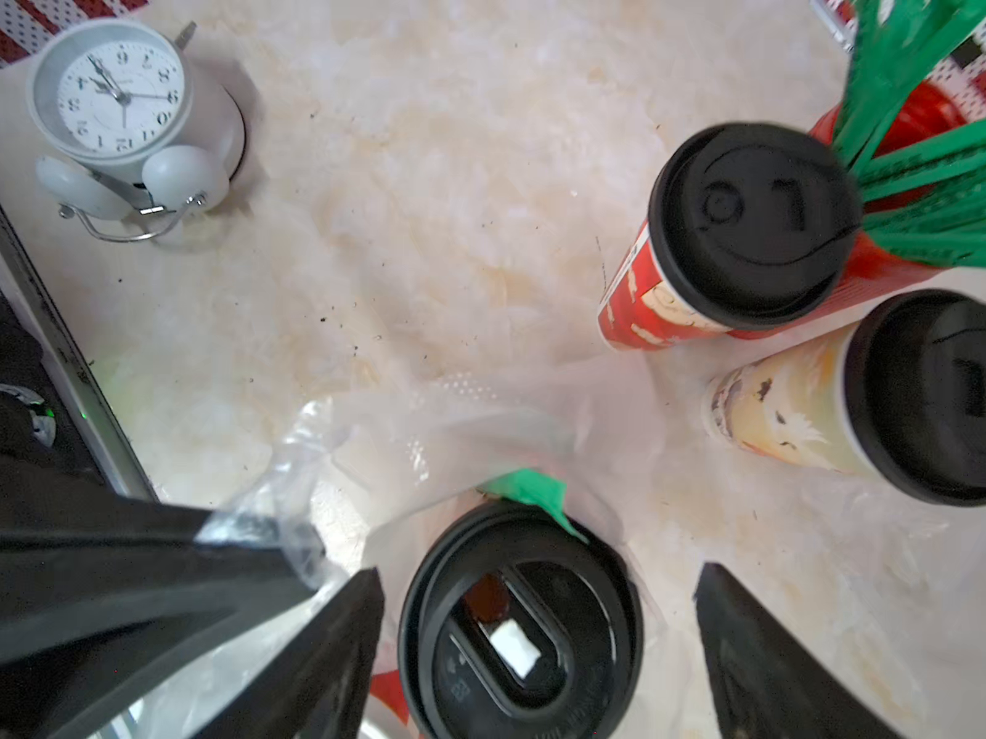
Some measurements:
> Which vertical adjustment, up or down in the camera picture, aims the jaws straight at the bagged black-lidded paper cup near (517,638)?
Down, in the camera frame.
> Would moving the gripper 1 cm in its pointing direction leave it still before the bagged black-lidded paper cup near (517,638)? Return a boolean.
true
